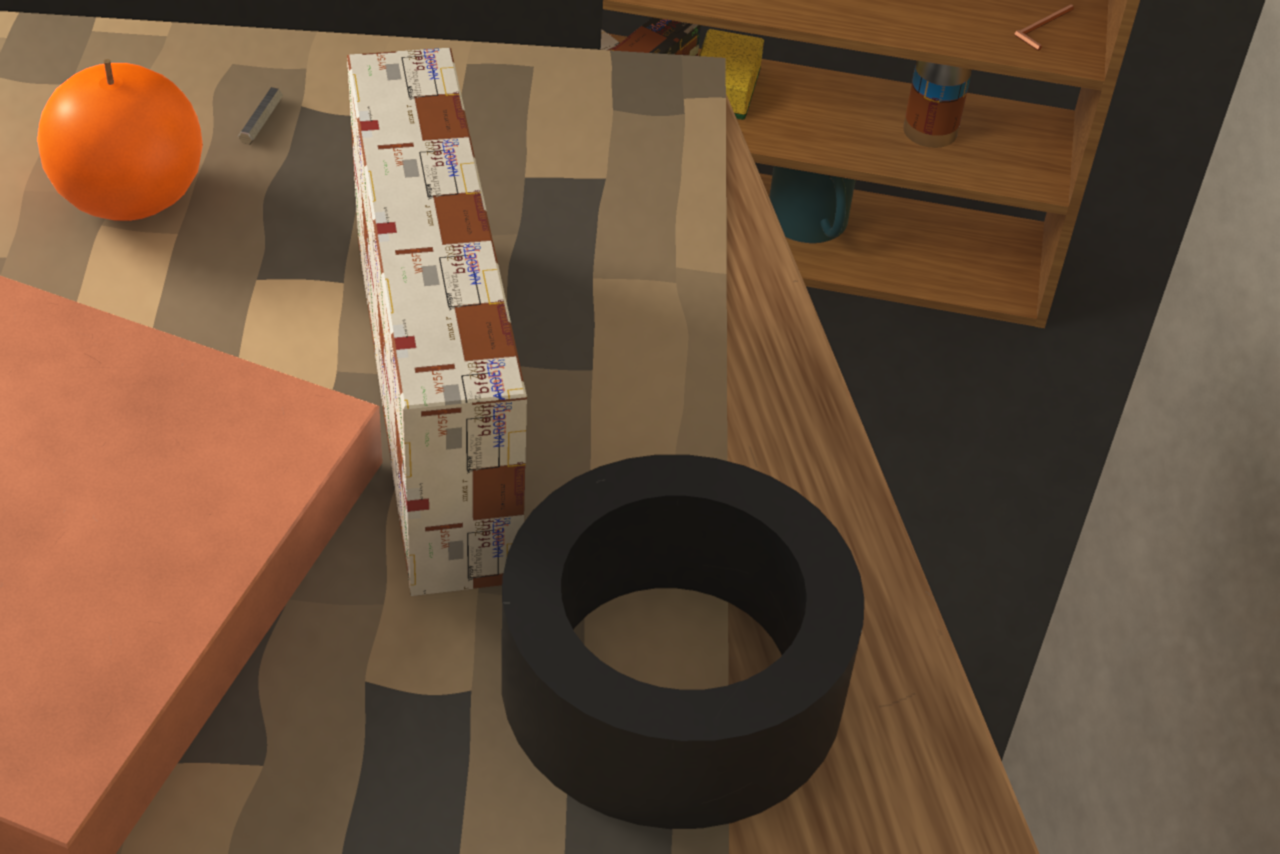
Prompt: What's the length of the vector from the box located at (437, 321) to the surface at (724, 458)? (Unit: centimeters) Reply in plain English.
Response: The direct distance between the box located at (437, 321) and the surface at (724, 458) works out to 14 cm.

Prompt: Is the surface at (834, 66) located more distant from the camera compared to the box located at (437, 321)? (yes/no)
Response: yes

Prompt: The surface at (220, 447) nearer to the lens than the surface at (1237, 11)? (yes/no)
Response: yes

